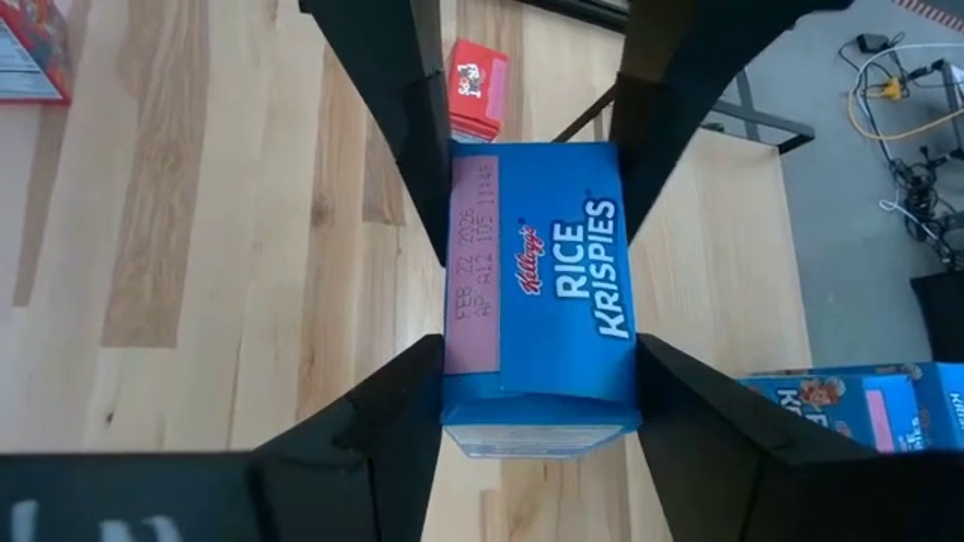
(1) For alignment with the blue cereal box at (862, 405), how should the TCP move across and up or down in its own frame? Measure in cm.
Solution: right 17.6 cm, down 9.0 cm
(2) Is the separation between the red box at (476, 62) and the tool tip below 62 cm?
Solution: yes
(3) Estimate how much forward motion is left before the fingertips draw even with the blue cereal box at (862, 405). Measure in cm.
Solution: 10.7 cm
